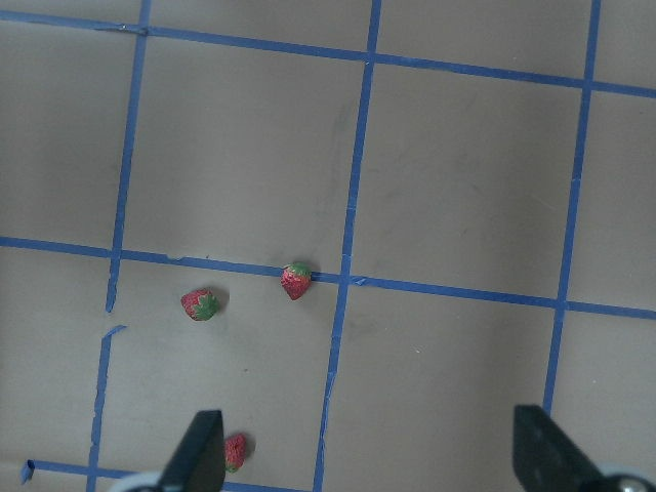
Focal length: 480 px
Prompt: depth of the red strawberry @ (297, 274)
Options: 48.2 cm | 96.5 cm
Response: 48.2 cm

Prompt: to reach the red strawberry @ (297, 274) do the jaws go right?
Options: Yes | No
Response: No

